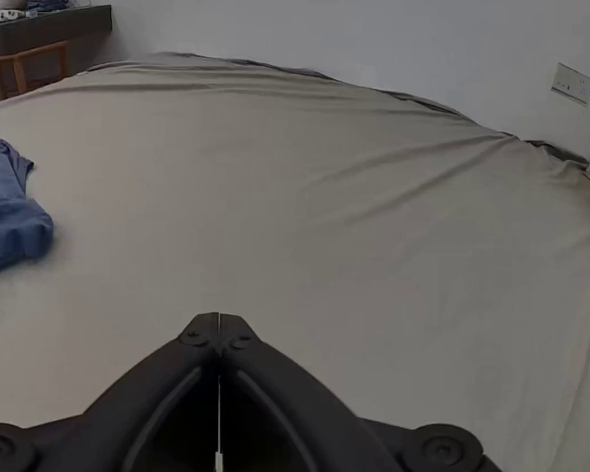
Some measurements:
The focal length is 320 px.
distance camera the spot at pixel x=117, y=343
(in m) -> 0.27
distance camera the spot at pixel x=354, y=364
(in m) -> 0.30
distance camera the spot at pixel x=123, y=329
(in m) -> 0.28
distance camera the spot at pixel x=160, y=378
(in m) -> 0.08
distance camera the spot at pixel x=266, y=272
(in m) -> 0.37
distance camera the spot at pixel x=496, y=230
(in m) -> 0.51
